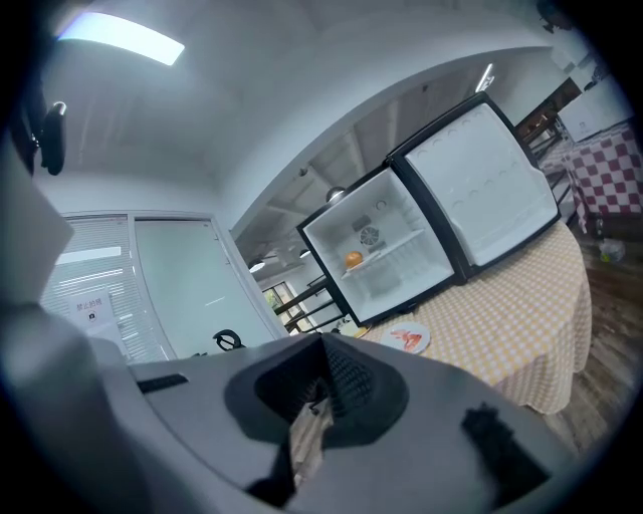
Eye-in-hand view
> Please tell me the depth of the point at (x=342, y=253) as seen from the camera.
About 28.6 inches.
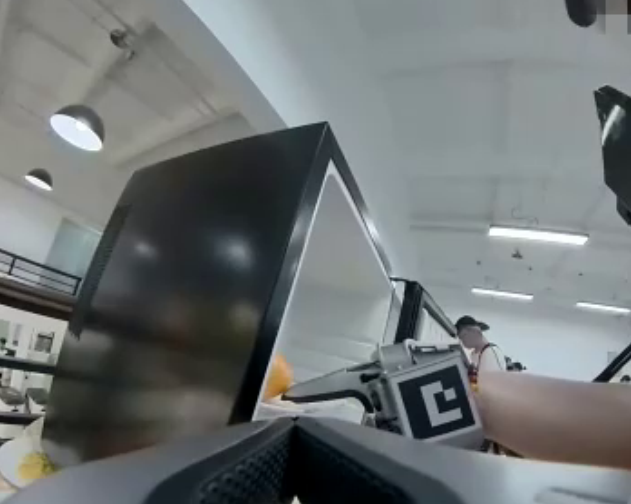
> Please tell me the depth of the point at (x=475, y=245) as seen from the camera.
About 175.4 inches.
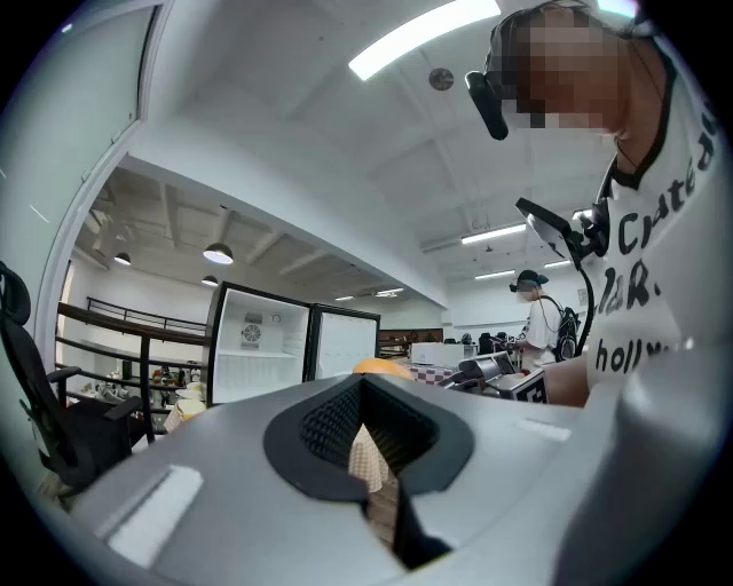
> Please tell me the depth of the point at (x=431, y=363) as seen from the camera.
About 72.2 inches.
